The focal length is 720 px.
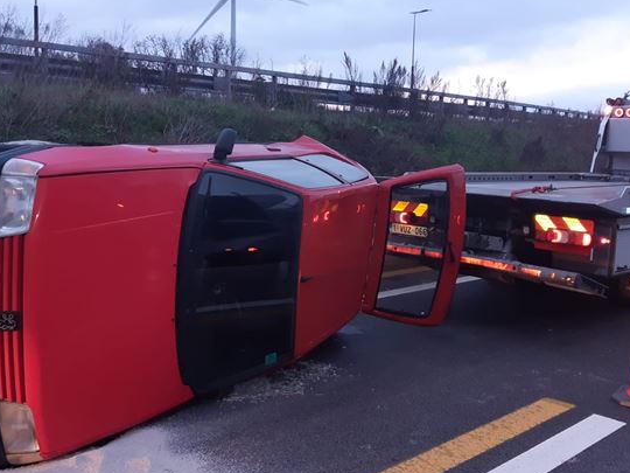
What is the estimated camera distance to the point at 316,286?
506cm

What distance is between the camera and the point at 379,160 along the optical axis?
50.5ft

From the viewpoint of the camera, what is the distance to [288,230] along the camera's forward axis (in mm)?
4646

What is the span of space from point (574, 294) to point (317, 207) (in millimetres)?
4536

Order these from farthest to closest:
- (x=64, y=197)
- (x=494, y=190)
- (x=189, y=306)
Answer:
(x=494, y=190), (x=189, y=306), (x=64, y=197)

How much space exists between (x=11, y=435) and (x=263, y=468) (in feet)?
4.17

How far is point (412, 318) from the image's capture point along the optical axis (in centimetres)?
570

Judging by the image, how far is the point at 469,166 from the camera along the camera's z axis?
18011mm

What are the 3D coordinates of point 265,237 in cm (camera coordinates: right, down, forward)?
(-30, 1, 450)

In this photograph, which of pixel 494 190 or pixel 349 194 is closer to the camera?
pixel 349 194

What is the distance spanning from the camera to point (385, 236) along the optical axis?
568 cm

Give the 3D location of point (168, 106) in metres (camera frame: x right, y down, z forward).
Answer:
(-2.62, -2.33, 13.17)

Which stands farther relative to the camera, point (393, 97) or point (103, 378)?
point (393, 97)

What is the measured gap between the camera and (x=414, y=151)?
1668cm

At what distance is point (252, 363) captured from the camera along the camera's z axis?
185 inches

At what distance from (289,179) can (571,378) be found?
8.45ft

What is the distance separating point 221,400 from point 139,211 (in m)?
1.53

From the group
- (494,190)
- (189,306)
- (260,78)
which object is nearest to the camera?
(189,306)

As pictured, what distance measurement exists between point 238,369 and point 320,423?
0.62 m

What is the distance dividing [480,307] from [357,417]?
10.6 ft

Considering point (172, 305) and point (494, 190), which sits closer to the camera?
point (172, 305)

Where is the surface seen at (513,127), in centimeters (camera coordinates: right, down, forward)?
(642, -350, 2305)

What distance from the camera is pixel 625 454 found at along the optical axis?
4061 mm
